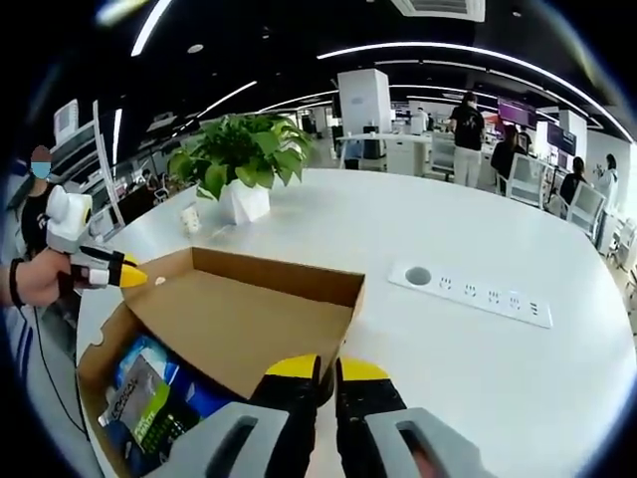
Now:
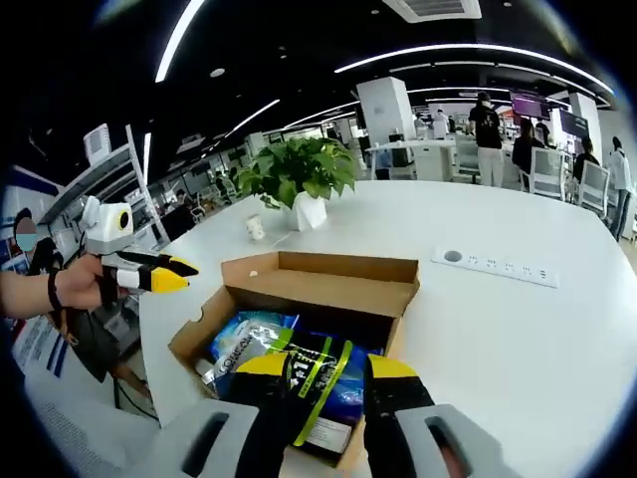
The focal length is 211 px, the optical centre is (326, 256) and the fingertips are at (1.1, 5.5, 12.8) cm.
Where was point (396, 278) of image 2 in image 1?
[334, 298]
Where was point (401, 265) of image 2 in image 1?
[342, 280]
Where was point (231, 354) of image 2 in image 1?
[121, 395]
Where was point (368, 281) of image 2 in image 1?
[297, 298]
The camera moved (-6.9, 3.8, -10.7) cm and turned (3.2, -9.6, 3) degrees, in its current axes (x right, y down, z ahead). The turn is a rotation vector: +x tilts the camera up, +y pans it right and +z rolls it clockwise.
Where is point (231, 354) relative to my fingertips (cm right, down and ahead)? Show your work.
Same point in image 1: (121, 395)
Lens distortion: too large to triangulate
Depth by eye ~ 23.0 cm
Right of the camera ~ -12.2 cm
Down from the camera ~ 12.5 cm
Offset = (right, down, depth) - fingertips = (-12.2, 12.5, 23.0) - (1.1, 5.5, 12.8) = (-13.3, 7.0, 10.2) cm
Would the fingertips close on that exact spot? no
